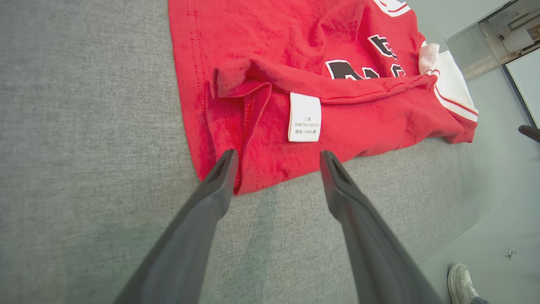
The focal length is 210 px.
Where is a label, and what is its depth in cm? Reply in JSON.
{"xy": [304, 119], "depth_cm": 13.6}
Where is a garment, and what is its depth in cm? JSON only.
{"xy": [261, 50], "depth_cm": 16.4}
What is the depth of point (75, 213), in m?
0.093
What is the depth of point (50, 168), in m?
0.092
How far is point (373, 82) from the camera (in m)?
0.195
